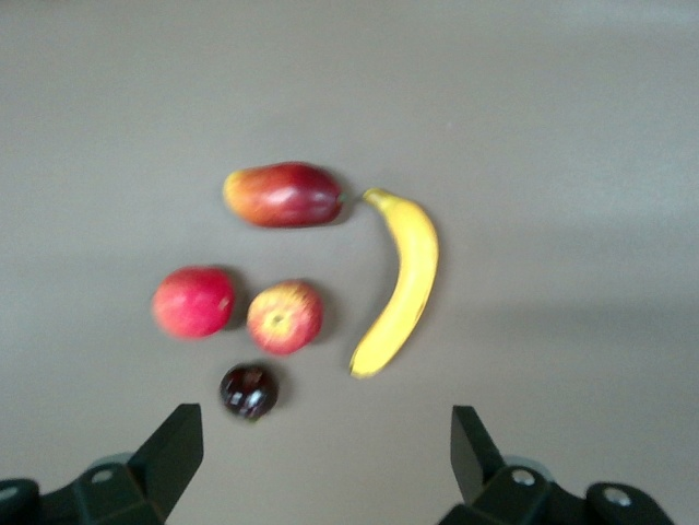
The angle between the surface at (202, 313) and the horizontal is 35°.
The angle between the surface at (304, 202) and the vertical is 69°.
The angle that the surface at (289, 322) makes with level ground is 10°.
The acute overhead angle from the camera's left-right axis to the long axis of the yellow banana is 86°.
